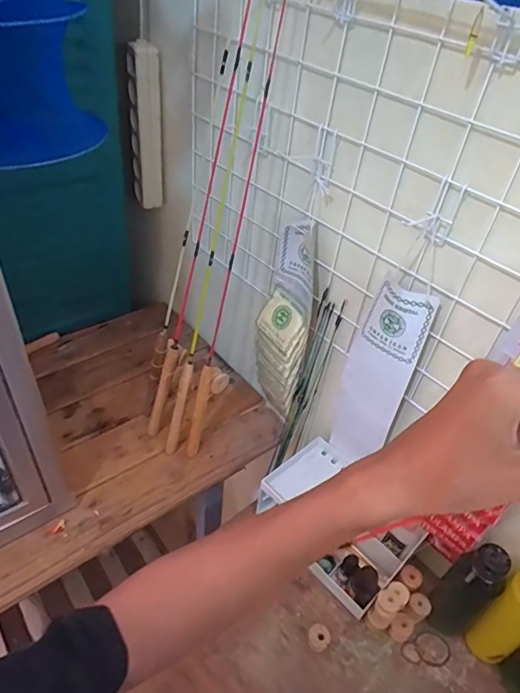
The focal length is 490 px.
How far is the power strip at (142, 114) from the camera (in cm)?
88.3
